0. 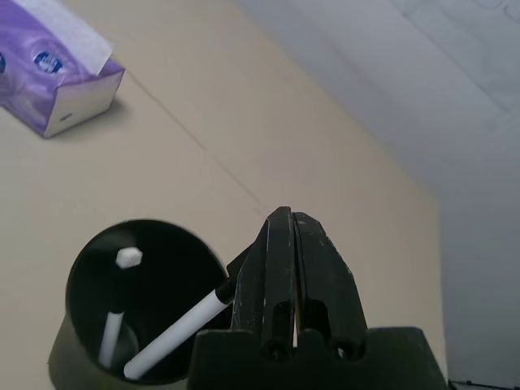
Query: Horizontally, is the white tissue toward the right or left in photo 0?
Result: left
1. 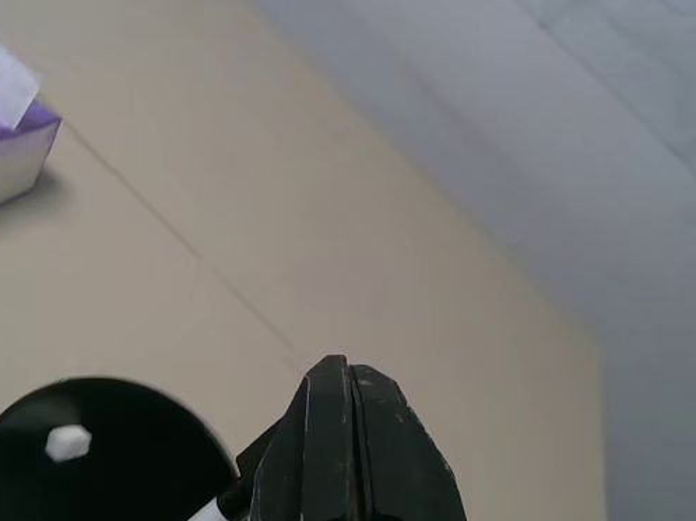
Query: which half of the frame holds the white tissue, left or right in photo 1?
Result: left
